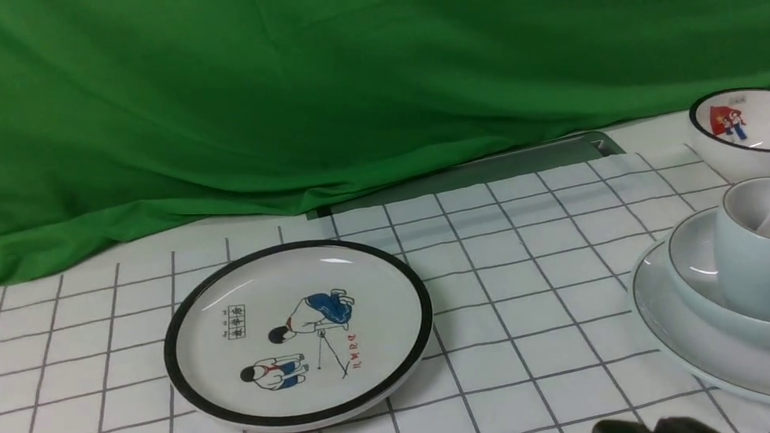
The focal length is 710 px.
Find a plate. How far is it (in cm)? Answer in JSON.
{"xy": [298, 331], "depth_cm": 51.1}
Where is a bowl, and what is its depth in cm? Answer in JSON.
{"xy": [749, 123], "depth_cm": 63.0}
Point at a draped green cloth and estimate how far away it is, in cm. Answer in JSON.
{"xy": [92, 120], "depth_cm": 59.5}
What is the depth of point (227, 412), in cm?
44.1
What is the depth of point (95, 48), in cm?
56.2
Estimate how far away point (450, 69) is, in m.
0.619
